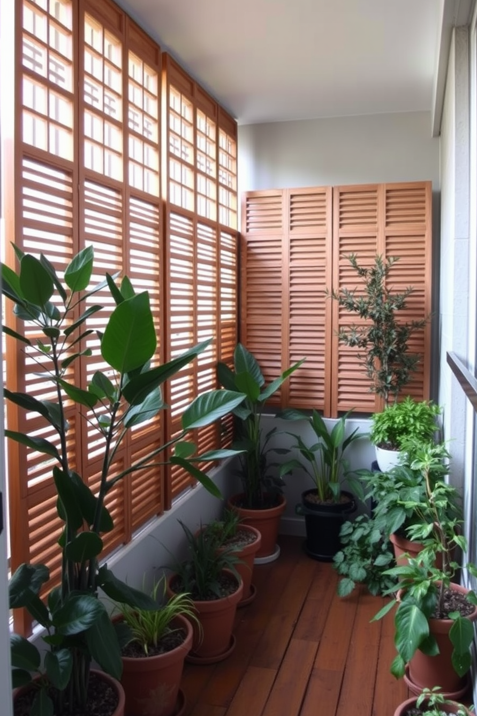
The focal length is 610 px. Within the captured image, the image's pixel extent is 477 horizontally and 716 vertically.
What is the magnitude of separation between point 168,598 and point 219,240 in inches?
79.5

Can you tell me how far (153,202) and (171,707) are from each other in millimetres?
2019

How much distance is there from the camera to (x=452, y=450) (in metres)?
2.64

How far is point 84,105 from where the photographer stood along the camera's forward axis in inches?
83.6

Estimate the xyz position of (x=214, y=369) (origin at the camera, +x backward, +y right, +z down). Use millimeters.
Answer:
(-3608, -139, 66)

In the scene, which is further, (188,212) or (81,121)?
(188,212)

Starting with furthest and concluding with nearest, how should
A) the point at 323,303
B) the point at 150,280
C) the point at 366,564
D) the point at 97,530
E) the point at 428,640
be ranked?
1. the point at 323,303
2. the point at 366,564
3. the point at 150,280
4. the point at 428,640
5. the point at 97,530

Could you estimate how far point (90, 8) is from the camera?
220cm

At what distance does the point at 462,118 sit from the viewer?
2.45 metres

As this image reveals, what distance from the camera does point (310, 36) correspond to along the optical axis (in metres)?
2.79

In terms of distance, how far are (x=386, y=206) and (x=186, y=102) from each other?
55.1 inches

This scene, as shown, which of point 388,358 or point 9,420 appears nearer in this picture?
point 9,420

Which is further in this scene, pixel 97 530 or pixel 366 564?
pixel 366 564

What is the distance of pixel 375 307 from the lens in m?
3.52

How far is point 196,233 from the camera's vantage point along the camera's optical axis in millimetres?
3256

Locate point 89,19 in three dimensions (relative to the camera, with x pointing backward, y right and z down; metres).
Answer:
(-2.22, -0.54, -1.24)

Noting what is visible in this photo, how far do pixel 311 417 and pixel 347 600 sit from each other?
1089 mm

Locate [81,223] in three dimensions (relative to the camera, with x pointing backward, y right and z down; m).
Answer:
(-2.10, -0.54, -0.46)

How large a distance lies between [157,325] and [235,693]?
153 cm

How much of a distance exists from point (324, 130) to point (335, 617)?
2.94 meters

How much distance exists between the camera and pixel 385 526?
8.80 ft

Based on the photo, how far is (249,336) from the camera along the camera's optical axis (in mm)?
4092

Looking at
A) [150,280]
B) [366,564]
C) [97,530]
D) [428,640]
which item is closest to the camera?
[97,530]
